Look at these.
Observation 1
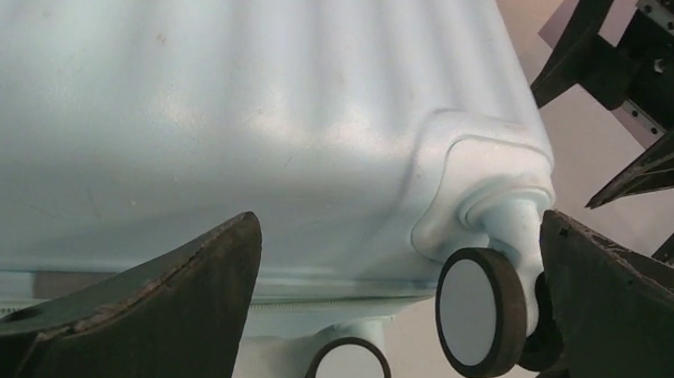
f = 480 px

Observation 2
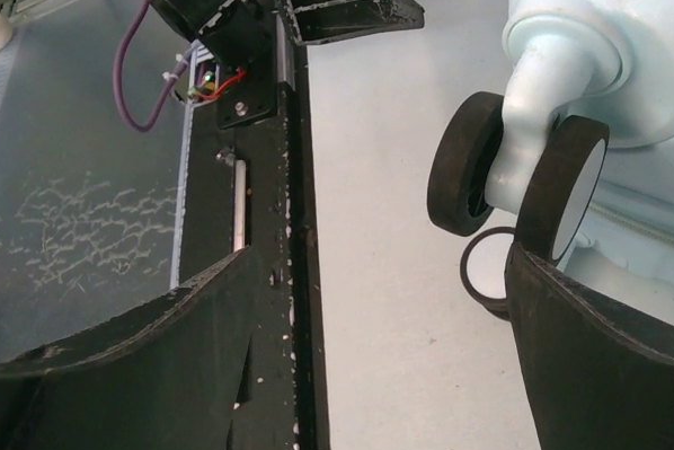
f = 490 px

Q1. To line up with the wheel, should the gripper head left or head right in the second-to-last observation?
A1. right

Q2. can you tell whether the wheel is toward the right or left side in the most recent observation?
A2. right

